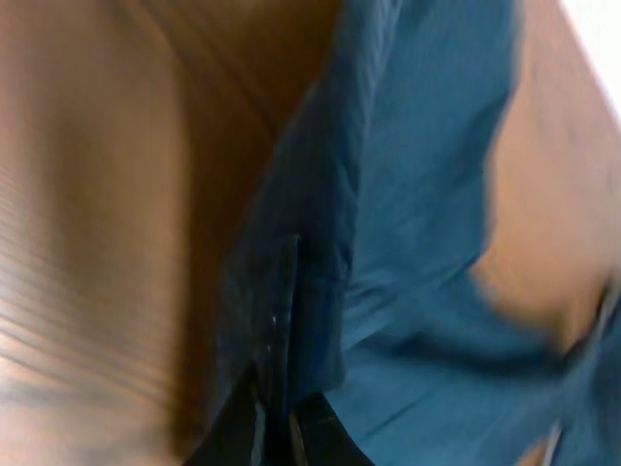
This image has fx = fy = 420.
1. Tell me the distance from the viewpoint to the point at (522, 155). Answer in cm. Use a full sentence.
The camera is separated from the point at (522, 155) by 46 centimeters.
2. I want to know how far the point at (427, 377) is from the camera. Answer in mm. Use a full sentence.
In this image, the depth of the point at (427, 377) is roughly 401 millimeters.
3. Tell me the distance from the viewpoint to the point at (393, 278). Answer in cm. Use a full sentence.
The point at (393, 278) has a depth from the camera of 36 centimeters.
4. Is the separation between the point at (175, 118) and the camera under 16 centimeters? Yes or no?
no
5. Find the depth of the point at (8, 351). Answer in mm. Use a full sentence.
The point at (8, 351) lies at roughly 195 millimeters from the camera.
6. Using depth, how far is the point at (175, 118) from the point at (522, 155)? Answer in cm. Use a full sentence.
From the point at (175, 118) to the point at (522, 155) it is 38 centimeters.
